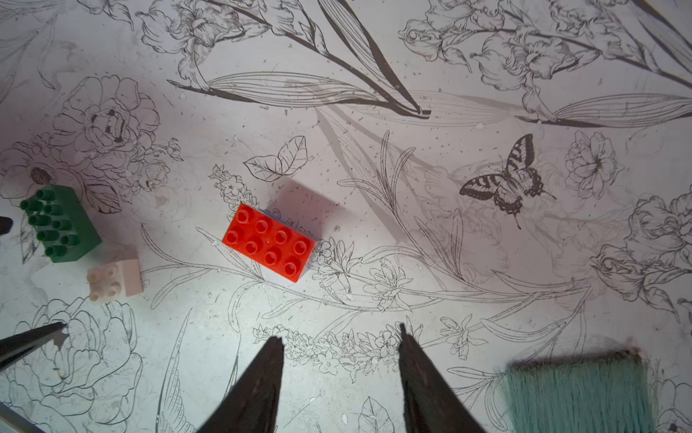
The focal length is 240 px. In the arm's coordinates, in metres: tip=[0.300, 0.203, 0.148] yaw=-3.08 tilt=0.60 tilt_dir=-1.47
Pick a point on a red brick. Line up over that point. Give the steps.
Red brick: pixel (270, 242)
Spot straight below the gripper: (345, 289)
Offset right in the image ≈ -0.056 m
Offset up in the image ≈ 0.040 m
Image right, in the arm's axes = (cos(yaw), sin(yaw)) = (cos(-3.08), sin(-3.08)) = (-0.998, -0.062)
Image up, in the arm's axes = (-sin(yaw), cos(yaw)) = (0.062, -0.998)
Move = offset right × image right + offset up × image up = -0.056 × (-0.998, -0.062) + 0.040 × (0.062, -0.998) = (0.058, -0.036) m
Target = tip + move = (0.300, 0.203) + (0.058, -0.036) = (0.358, 0.167) m
Distance to move = √(0.058² + (-0.036)²) = 0.068 m
Already lined up (within 0.02 m)? 0.068 ≥ 0.02, so no
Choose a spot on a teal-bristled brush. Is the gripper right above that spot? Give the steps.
Teal-bristled brush: pixel (576, 390)
Spot straight below the gripper: (345, 289)
Offset right in the image ≈ 0.205 m
Offset up in the image ≈ -0.078 m
Image right, in the arm's axes = (cos(yaw), sin(yaw)) = (cos(-3.08), sin(-3.08)) = (-0.998, -0.062)
Image up, in the arm's axes = (-sin(yaw), cos(yaw)) = (0.062, -0.998)
Move = offset right × image right + offset up × image up = 0.205 × (-0.998, -0.062) + (-0.078) × (0.062, -0.998) = (-0.209, 0.065) m
Target = tip + move = (0.300, 0.203) + (-0.209, 0.065) = (0.091, 0.268) m
Distance to move = √((-0.209)² + 0.065²) = 0.219 m
Lined up (within 0.02 m)? 0.219 ≥ 0.02, so no
